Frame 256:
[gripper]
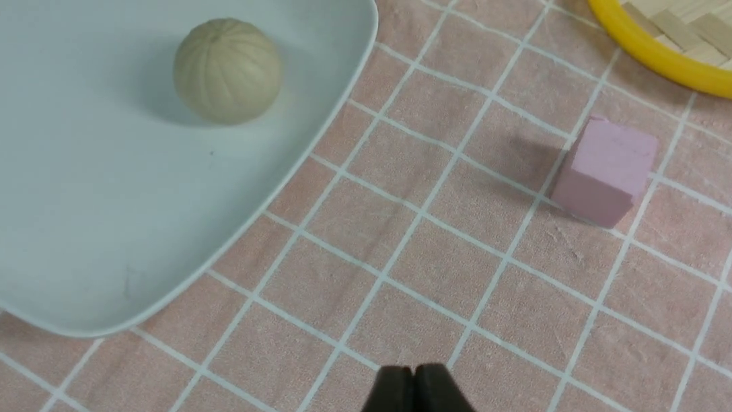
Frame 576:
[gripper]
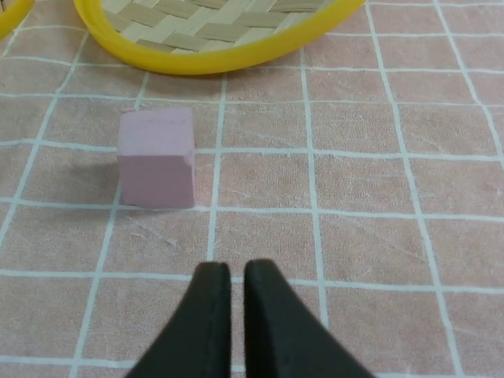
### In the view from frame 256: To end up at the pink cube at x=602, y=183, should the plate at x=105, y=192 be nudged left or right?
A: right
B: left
A

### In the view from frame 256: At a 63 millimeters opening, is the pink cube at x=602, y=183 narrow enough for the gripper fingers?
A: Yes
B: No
A

